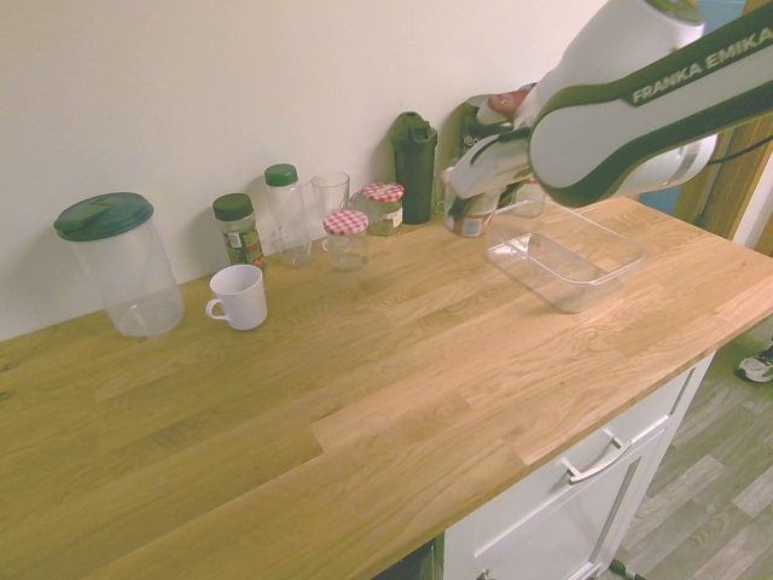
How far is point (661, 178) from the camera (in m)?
0.421
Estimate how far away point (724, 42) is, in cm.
29.8
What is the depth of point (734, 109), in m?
0.301
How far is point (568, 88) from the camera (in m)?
0.397
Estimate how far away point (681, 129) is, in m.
0.327
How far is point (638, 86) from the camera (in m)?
0.341
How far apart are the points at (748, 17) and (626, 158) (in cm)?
10.5
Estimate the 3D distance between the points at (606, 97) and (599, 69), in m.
0.105
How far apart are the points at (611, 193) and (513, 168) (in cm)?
18.2
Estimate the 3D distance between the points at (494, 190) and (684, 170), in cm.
29.9
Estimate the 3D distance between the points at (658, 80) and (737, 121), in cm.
5.7
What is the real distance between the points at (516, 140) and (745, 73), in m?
0.254
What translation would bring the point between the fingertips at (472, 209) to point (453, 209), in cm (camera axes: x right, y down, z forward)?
-3.2, 0.4, -2.2
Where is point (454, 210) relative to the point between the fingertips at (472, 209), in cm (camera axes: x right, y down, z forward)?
-3.0, 0.6, -2.4
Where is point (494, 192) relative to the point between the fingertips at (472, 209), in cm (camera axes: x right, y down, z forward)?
3.1, -2.4, -0.5
